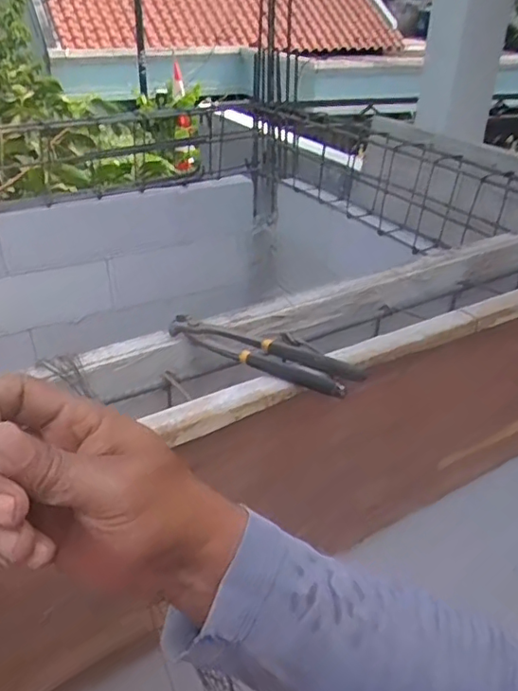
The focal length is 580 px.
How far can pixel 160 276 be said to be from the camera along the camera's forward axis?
2.192 meters

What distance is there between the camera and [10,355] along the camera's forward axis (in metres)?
2.039

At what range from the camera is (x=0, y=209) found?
1864 millimetres

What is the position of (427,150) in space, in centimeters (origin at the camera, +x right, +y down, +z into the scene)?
(44.3, -51.4, 151.9)

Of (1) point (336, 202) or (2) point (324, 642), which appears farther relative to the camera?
(1) point (336, 202)

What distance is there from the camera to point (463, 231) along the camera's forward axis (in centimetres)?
144.3

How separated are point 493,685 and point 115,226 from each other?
6.346 feet

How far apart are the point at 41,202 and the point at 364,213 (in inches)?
41.40

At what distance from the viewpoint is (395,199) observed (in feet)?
5.469

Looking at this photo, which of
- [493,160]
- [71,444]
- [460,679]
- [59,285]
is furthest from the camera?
[59,285]

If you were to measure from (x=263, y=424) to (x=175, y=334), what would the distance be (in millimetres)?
145

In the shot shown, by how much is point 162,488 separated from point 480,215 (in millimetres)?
1359

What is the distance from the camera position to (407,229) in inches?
64.96

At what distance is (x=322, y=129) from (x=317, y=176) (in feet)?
0.522

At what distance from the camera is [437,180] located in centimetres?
149.9

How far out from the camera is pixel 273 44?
2.030 meters

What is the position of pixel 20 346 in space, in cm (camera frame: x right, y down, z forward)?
(-83.7, 0.5, 204.2)

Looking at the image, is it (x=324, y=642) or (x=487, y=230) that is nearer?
(x=324, y=642)

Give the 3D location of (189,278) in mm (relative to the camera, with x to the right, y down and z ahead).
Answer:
(-267, -258, 2242)

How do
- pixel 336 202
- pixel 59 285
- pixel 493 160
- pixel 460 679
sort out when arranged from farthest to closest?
pixel 59 285, pixel 336 202, pixel 493 160, pixel 460 679

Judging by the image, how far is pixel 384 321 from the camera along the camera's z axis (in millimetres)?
747

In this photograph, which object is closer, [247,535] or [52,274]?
[247,535]

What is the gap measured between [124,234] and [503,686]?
1.943 meters
